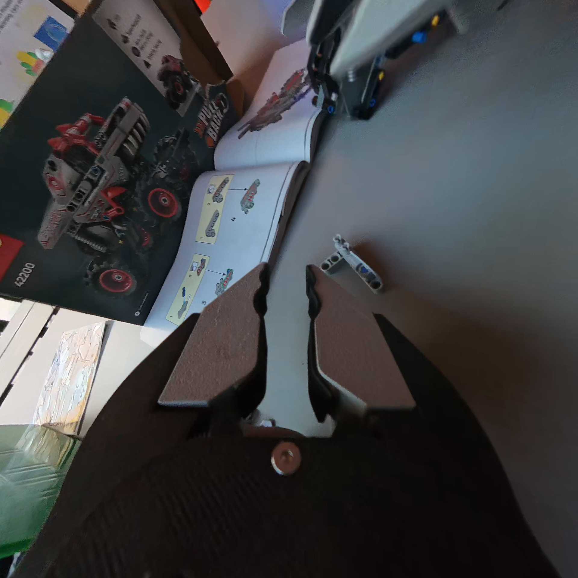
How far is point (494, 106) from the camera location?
0.152 meters

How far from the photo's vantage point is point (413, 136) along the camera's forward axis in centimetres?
17.4

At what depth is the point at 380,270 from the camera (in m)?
0.152

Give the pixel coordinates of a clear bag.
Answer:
[72, 375]

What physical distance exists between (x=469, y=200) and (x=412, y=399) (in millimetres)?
132

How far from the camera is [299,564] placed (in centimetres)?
3.8

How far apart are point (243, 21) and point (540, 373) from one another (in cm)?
60.1

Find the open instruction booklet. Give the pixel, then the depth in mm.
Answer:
(247,219), 211 mm

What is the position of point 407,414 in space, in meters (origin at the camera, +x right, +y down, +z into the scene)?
(0.030, 0.032, 0.062)

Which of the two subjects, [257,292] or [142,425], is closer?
[142,425]

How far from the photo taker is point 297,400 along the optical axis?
0.149m

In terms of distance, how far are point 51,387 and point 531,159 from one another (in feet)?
1.603

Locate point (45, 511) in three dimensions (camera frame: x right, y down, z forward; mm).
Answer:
(-99, 91, 99)

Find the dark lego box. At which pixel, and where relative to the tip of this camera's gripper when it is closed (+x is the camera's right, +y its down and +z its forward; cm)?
(94, 175), offset (-15.3, -7.4, 3.8)

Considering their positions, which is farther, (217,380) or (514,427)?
(514,427)

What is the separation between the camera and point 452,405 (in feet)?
0.209

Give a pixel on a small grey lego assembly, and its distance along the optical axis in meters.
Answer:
[352, 264], 0.147 meters

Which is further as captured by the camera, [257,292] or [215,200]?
[215,200]

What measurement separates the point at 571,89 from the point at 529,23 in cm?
6.9

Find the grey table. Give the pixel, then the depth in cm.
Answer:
(453, 203), 14.5 cm

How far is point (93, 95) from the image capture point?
181 millimetres

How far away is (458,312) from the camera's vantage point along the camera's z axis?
0.125 m
